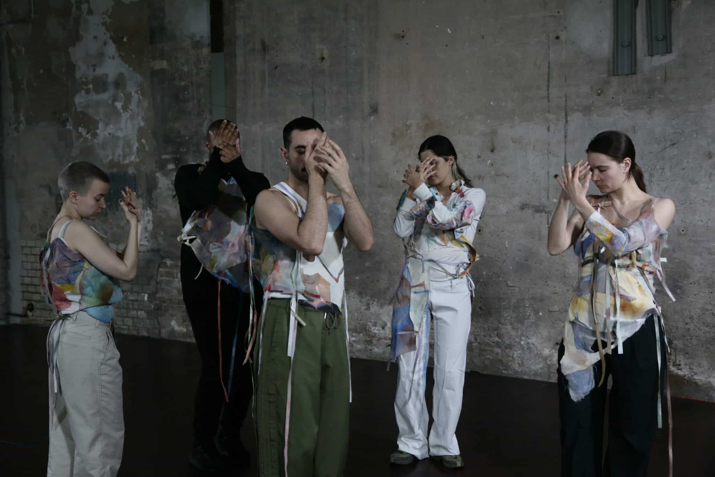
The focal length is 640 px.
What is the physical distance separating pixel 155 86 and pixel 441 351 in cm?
432

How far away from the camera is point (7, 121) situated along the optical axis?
7.03 meters

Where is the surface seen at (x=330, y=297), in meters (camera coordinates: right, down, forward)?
(-0.09, 0.20, 2.17)

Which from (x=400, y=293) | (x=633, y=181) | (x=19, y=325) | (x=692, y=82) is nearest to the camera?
(x=633, y=181)

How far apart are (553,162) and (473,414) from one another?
1.83 meters

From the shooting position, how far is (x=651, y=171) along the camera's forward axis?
420 cm

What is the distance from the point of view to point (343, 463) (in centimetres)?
214

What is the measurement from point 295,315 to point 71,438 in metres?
1.17

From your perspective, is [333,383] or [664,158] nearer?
[333,383]

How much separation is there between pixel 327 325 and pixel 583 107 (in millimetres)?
3014

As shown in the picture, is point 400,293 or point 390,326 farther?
point 390,326

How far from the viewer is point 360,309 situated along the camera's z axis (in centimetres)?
534

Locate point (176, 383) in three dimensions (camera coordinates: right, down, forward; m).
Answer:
(-1.31, 1.05, 4.63)

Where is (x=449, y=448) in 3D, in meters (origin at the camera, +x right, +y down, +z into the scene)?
(0.45, 1.02, 3.12)

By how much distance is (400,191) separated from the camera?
511 centimetres

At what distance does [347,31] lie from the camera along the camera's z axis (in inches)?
205

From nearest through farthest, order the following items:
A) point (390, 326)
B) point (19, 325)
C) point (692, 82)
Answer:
point (692, 82) → point (390, 326) → point (19, 325)

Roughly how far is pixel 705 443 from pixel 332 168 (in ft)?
8.86

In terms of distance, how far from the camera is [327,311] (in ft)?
7.06

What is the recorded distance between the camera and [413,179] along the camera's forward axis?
9.88 ft

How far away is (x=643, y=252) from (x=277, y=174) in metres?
3.74

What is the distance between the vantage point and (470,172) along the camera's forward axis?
4812mm
